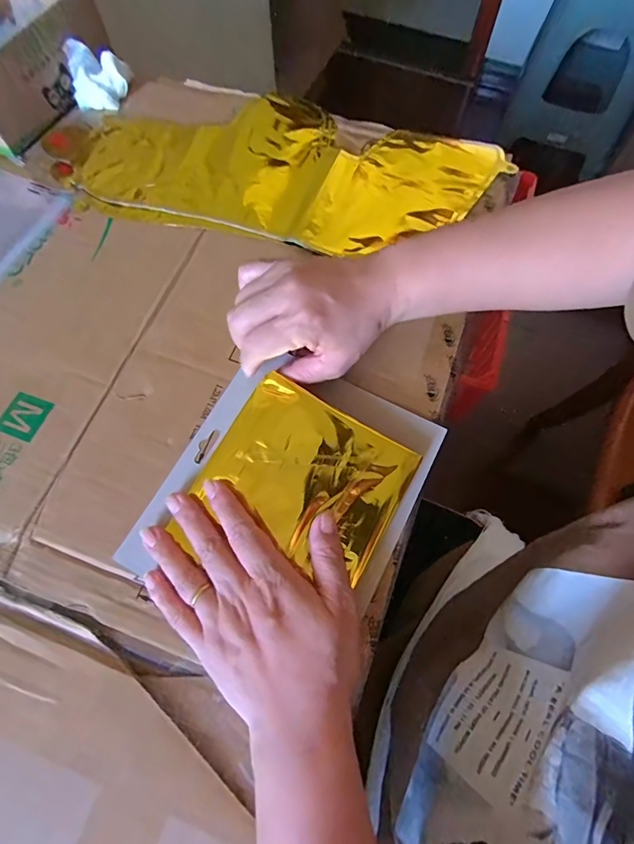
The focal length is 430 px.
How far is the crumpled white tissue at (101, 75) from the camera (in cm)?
44.5
